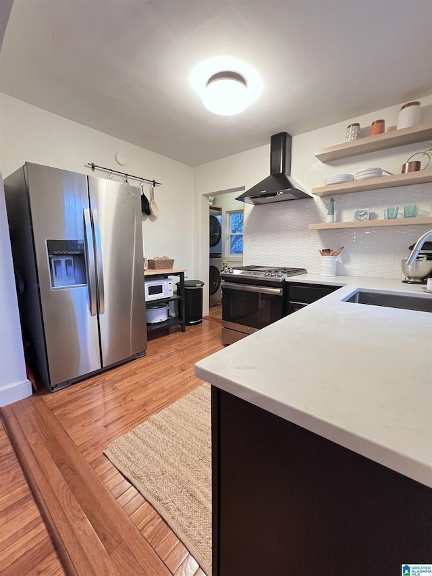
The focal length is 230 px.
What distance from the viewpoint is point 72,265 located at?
201 cm

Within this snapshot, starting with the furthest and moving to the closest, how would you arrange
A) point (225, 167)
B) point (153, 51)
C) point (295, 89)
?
point (225, 167), point (295, 89), point (153, 51)

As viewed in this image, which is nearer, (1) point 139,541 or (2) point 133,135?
(1) point 139,541

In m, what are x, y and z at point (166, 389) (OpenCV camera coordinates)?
(-0.42, 0.87, 2.00)

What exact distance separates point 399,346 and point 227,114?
7.10 feet

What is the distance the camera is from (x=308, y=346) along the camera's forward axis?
67 centimetres

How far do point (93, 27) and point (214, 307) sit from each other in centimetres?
417

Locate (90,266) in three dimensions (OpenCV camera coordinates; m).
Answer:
(-1.08, -0.19, 2.03)

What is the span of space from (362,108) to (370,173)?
0.64m

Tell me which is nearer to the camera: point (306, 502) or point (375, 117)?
point (306, 502)

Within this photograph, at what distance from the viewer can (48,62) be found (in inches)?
66.2

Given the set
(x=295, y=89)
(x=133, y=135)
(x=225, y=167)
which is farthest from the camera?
(x=225, y=167)

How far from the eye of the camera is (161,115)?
234 cm

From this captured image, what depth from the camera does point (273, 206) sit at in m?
3.08

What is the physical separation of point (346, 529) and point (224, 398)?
32cm

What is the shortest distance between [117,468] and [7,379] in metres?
1.23

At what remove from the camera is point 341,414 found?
1.31ft

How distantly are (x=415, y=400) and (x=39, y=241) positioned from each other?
7.33 feet

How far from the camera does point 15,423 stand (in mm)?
1603

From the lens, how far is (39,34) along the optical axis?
1.47 metres

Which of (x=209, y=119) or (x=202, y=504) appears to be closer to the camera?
(x=202, y=504)

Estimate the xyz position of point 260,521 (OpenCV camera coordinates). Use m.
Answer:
(0.11, 0.56, 0.56)

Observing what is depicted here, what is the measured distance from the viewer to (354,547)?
429 mm
